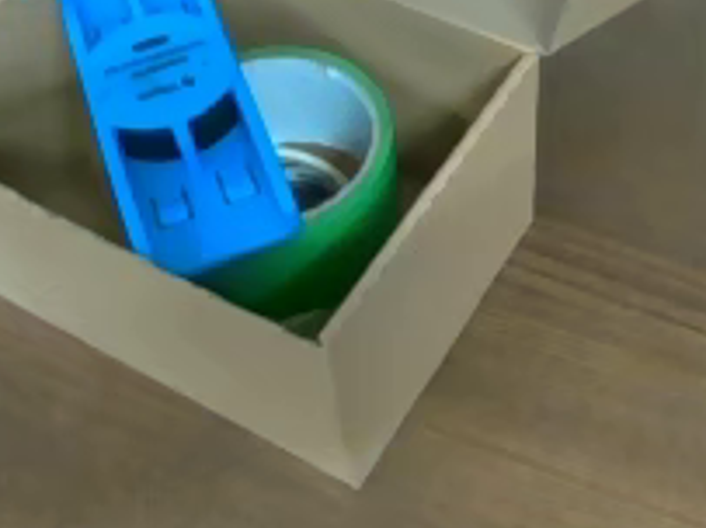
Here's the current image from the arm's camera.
Please compute the straight-line distance between the spot at pixel x=655, y=397 and the spot at pixel x=130, y=255. Report lengths in inches. Answer in JSON.
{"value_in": 7.8}
Which has the larger distance to the camera, the spot at pixel x=693, y=95 or the spot at pixel x=415, y=297? Answer in JSON.
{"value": "spot at pixel x=693, y=95"}
Along the viewing direction, how far away is the spot at pixel x=398, y=64 in inches? Answer in JSON.
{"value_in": 17.0}
is the spot at pixel x=130, y=255 closer than 30 inches to the camera
Answer in JSON.
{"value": true}
